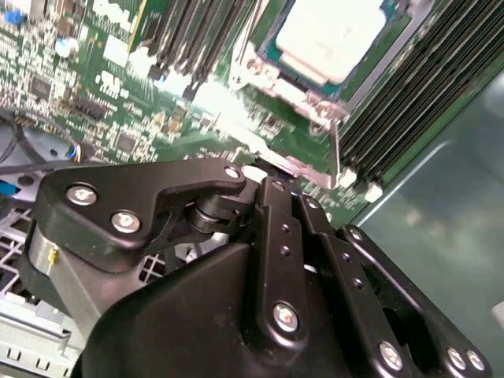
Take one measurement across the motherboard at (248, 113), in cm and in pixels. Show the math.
Physical span ≈ 25.6 cm
Edge pixels: (40, 113), (455, 113)
Apparent span = 455 - 40 = 415 px
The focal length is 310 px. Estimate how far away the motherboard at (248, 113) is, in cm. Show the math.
Distance from the camera = focal length * physical span / apparent span = 310 * 25.6 / 415 = 19.1 cm
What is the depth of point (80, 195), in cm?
7.3
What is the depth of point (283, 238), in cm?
9.2
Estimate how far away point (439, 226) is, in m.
0.210
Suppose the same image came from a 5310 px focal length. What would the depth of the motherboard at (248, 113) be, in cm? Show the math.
Distance from the camera = focal length * physical span / apparent span = 5310 * 25.6 / 415 = 327.6 cm
